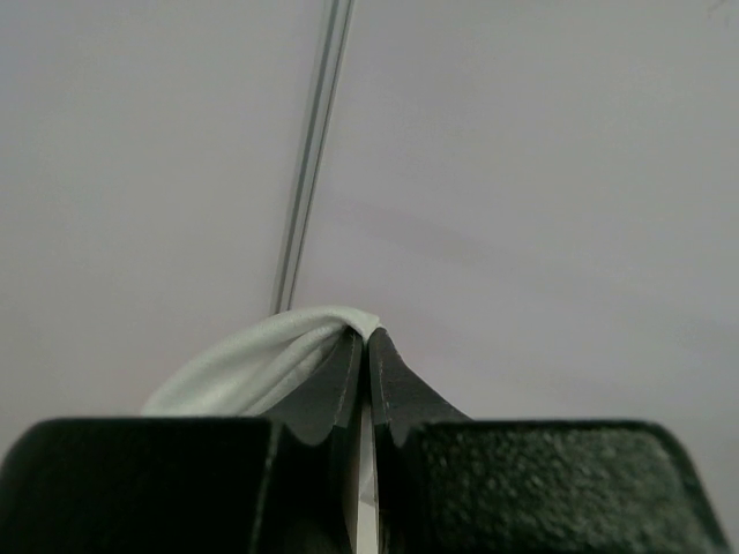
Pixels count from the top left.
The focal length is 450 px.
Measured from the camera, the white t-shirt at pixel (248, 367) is 17.2 cm away.
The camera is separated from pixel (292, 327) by 15.7 cm.
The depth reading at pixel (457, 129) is 64.2 cm.
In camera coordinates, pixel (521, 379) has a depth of 74.8 cm.
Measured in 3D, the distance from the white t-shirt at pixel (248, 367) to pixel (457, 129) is 55.9 cm.
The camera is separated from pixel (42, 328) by 91.1 cm.
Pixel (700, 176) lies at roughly 57.5 cm from the camera.
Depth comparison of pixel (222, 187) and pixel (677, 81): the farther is pixel (222, 187).
